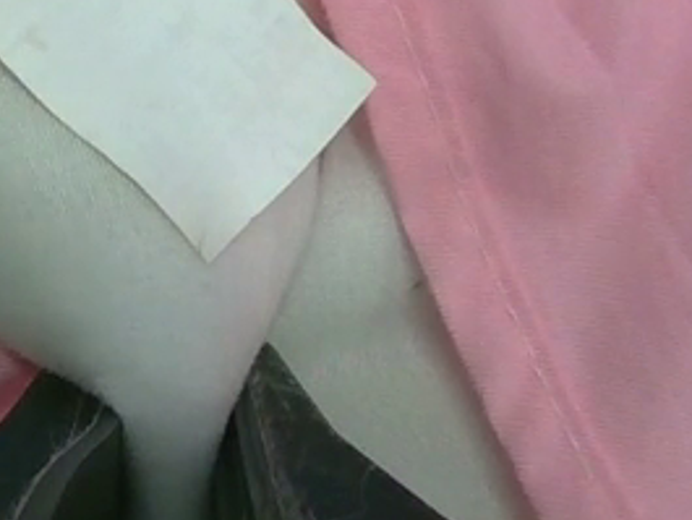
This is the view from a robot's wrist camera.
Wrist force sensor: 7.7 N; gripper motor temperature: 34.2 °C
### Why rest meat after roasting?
Resting lets the juices settle back through the meat, so less runs out when it is cut.

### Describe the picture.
A close-up shows pink fabric with a stitched seam, a pale creased surface, a flat white piece with a pointed corner, and dark gripper-like parts at the bottom edge.

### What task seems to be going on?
Possibly handling or folding fabric

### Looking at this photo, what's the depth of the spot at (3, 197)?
The spot at (3, 197) sits about 0.110 m away.

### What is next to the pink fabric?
A white piece with a pointed corner, like paper or a tag, is next to the pink fabric.

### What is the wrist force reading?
The wrist force sensor reads 7.7 N.

